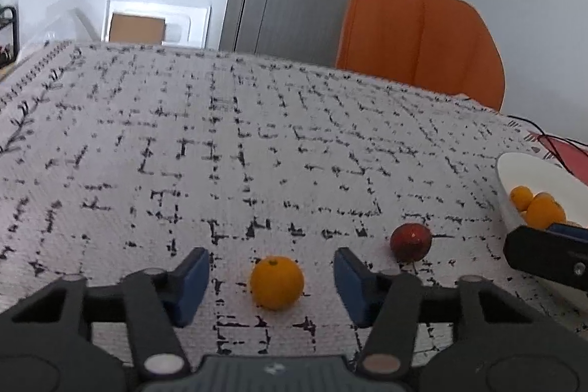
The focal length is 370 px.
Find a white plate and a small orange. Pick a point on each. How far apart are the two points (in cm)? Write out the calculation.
White plate: pixel (542, 179), depth ≈ 30.7 cm
Small orange: pixel (276, 282), depth ≈ 16.2 cm
Gap in the image plane ≈ 27.6 cm
Depth gap = 30.7 - 16.2 = 14.5 cm
Straight-line distance = sqrt(gap in the image plane^2 + depth gap^2) = sqrt(27.6^2 + 14.5^2) = 31.2 cm
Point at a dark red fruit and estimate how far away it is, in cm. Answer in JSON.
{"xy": [411, 242], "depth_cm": 20.2}
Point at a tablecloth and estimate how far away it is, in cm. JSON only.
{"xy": [178, 154], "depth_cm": 24.4}
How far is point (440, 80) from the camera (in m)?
0.787
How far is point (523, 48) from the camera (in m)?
0.986
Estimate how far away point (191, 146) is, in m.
0.255
